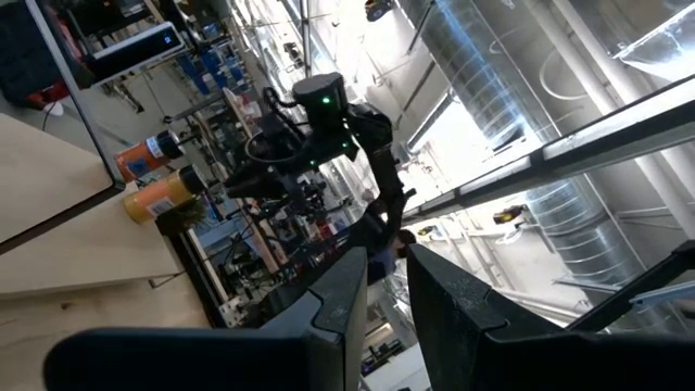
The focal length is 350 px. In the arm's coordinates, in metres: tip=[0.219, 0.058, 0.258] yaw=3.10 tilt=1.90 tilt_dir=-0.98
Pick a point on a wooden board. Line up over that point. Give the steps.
Wooden board: pixel (54, 175)
Going straight down, the gripper lands: below the picture
Gap right in the picture ≈ -0.292 m
Gap up in the picture ≈ 0.243 m
Picture right, in the arm's axes = (cos(yaw), sin(yaw)) = (cos(3.10), sin(3.10)) = (-0.999, 0.042)
Picture up, in the arm's axes = (-sin(yaw), cos(yaw)) = (-0.042, -0.999)
Move = gap right × picture right + gap up × picture up = -0.292 × (-0.999, 0.042) + 0.243 × (-0.042, -0.999) = (0.282, -0.255) m
Goal = tip + move = (0.219, 0.058) + (0.282, -0.255) = (0.501, -0.197) m
Distance to move = √(0.282² + (-0.255)²) = 0.380 m
Lined up before moving (within 0.02 m)? 0.380 ≥ 0.02, so no
